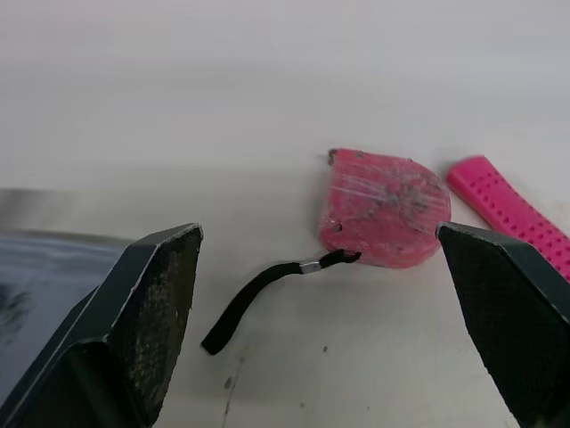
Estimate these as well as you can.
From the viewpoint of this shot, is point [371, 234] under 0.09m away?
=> no
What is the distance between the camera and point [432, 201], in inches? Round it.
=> approx. 7in
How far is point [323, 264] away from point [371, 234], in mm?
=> approx. 26mm
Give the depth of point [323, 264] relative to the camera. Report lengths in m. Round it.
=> approx. 0.16m
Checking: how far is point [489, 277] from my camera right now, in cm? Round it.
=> approx. 8cm
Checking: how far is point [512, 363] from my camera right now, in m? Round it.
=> approx. 0.07m
